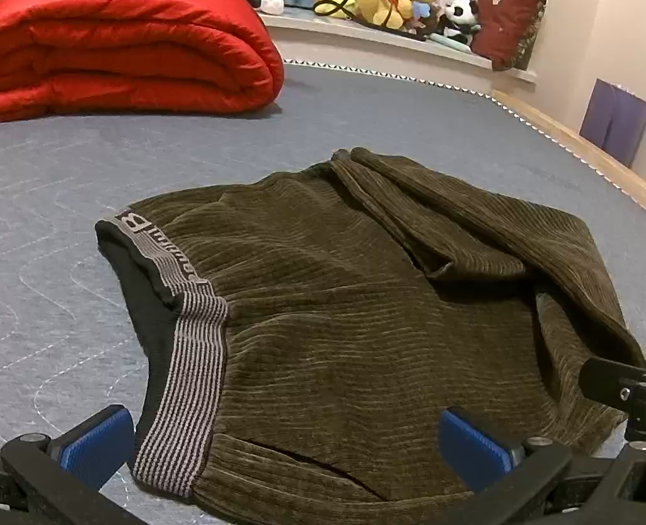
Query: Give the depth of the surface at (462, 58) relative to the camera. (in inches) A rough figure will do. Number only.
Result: 55
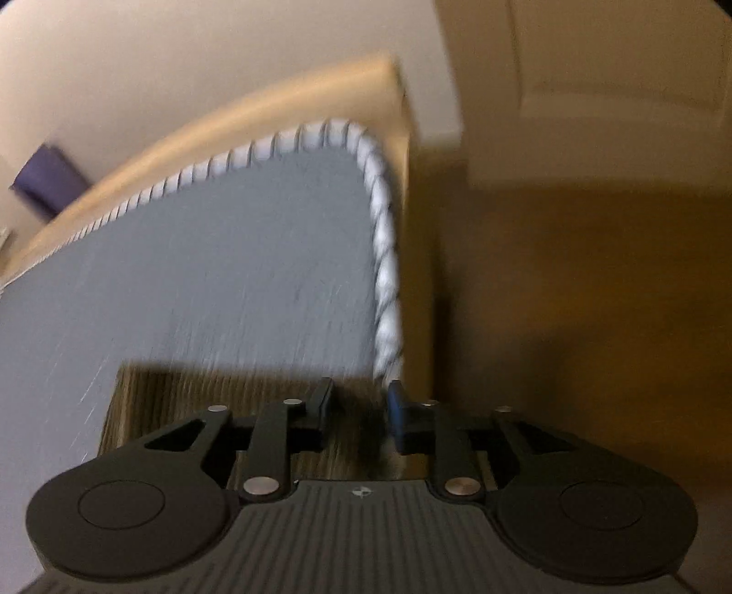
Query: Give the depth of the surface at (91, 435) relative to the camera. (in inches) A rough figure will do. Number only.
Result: 8
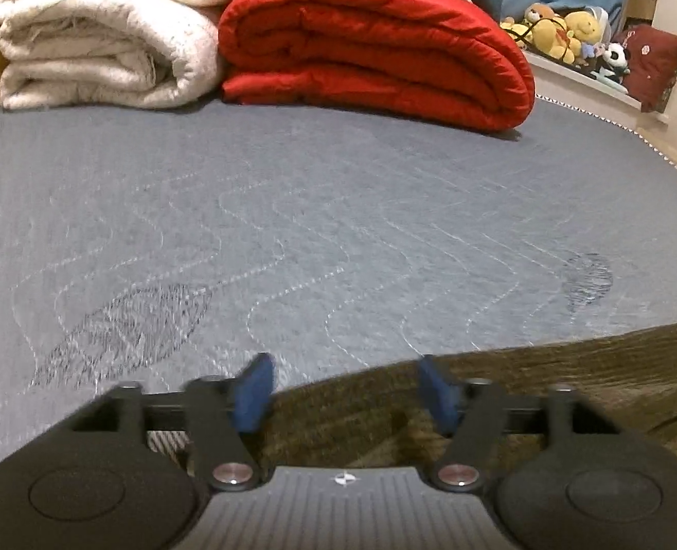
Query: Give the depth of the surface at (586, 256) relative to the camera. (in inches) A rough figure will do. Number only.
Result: 15
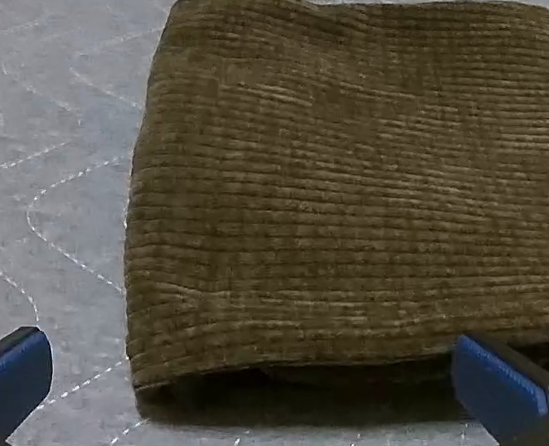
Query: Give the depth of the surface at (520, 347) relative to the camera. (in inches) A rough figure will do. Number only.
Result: 9
